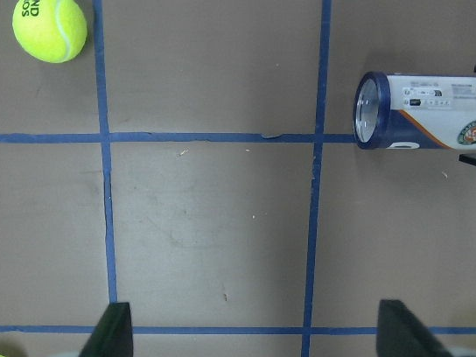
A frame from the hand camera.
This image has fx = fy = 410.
I'm aiming for the yellow-green ball at pixel x=49, y=26: left or right from here?
left

How far is the yellow-green ball at pixel x=49, y=26 from where the picture was taken (mm)? No need to be exact. Just the number.
378

In this wrist-cam shot, should you move up or down to point straight at the yellow-green ball at pixel x=49, y=26?
up

